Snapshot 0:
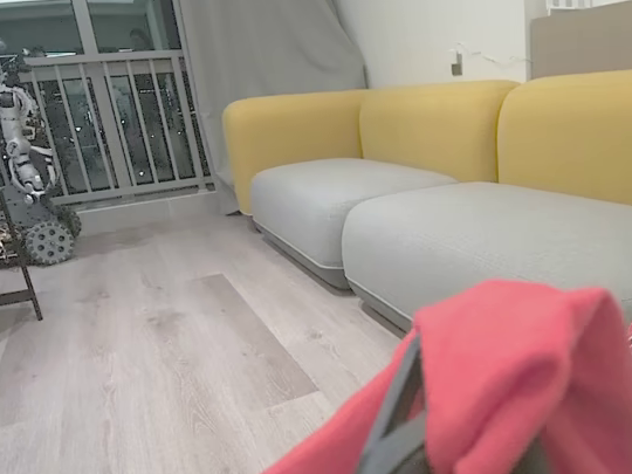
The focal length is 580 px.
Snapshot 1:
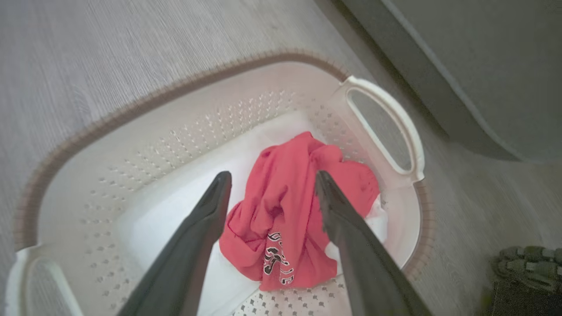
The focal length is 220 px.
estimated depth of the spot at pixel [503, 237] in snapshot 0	4 feet
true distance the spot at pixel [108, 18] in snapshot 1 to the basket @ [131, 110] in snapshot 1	1 foot
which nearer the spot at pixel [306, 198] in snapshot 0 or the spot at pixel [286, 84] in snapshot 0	The spot at pixel [306, 198] in snapshot 0
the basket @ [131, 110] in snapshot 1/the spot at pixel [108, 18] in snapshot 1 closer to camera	The basket @ [131, 110] in snapshot 1
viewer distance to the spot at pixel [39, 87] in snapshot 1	1 foot
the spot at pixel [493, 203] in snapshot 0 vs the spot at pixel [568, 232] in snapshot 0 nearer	The spot at pixel [568, 232] in snapshot 0
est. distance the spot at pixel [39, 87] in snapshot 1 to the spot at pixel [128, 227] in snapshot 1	1 foot
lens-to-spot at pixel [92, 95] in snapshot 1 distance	1 foot
